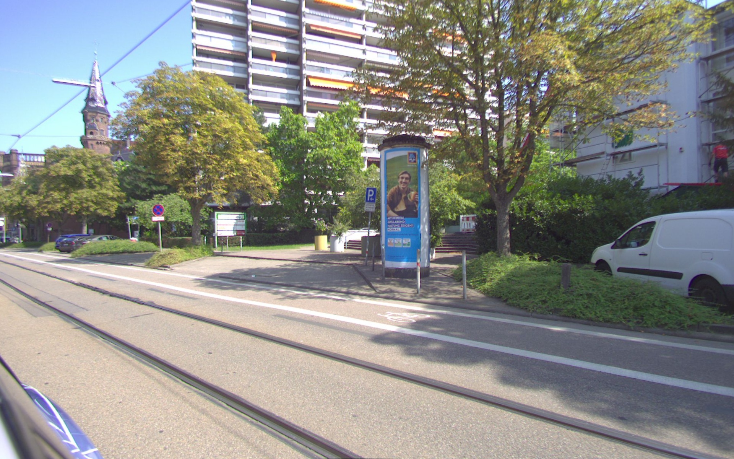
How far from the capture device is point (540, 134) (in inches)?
379

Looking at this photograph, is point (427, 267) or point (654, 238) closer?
point (654, 238)

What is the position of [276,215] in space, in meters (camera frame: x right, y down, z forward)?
(-7.48, -1.11, 33.54)

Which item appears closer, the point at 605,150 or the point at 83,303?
the point at 83,303

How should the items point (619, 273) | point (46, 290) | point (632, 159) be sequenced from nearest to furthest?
point (619, 273)
point (46, 290)
point (632, 159)

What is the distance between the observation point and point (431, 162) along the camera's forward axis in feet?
37.1

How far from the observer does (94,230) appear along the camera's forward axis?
2655 inches

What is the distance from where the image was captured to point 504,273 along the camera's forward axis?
892 centimetres

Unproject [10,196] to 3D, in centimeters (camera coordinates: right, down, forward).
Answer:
(-5040, -450, 5486)

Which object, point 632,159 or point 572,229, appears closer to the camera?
point 572,229

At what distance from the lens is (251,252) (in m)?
26.8

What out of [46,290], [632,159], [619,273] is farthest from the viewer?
[632,159]

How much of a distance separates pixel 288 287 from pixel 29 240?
71.1 meters

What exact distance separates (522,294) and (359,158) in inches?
1017

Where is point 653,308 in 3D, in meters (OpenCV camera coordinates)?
(4.55, 1.21, 5.94)

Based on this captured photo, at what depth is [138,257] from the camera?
2532 cm

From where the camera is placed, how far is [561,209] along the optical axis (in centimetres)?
1335

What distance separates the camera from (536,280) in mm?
7744

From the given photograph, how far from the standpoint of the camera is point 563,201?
1333cm

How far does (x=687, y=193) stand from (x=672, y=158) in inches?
291

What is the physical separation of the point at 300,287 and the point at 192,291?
2.89 m

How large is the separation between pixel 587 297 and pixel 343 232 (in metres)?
17.9

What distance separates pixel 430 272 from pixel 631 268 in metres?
5.14
